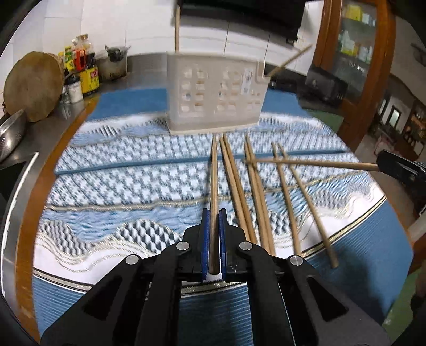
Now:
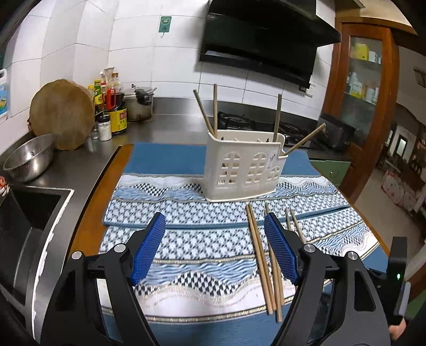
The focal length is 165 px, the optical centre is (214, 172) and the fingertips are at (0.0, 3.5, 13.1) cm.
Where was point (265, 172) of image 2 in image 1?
[242, 96]
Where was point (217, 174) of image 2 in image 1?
[179, 96]
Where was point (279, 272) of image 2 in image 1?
[268, 221]
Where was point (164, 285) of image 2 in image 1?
[103, 240]
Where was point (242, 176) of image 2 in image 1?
[211, 100]
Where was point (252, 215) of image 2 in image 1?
[226, 146]
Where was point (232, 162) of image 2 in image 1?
[195, 80]
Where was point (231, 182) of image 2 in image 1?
[198, 106]
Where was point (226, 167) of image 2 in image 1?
[188, 87]
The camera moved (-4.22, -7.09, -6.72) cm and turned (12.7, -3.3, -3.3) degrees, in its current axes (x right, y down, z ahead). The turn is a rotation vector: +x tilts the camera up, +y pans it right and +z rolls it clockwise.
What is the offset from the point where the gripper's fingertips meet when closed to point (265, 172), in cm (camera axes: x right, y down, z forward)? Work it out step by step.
In image 1: (242, 96)
Lens distortion: too large to triangulate
Depth ~ 35.6 cm
Right of the camera ~ 11.4 cm
Down from the camera ~ 0.0 cm
Offset = (right, down, depth) - fingertips = (11.4, 0.0, 35.6) - (0.0, 3.5, 13.1) = (11.4, -3.5, 22.5) cm
Between the fingers? no
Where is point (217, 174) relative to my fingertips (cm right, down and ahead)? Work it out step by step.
In image 1: (179, 96)
Lens distortion: too large to triangulate
Depth ~ 32.2 cm
Right of the camera = (x - centre x) * depth / focal length = (217 - 214) * 32.2 / 165 = 0.6 cm
Down from the camera = (y - centre y) * depth / focal length = (174 - 172) * 32.2 / 165 = 0.4 cm
Offset = (right, down, depth) - fingertips = (0.6, 0.4, 32.2) - (0.0, 3.5, 13.1) = (0.6, -3.1, 19.1) cm
Between the fingers? no
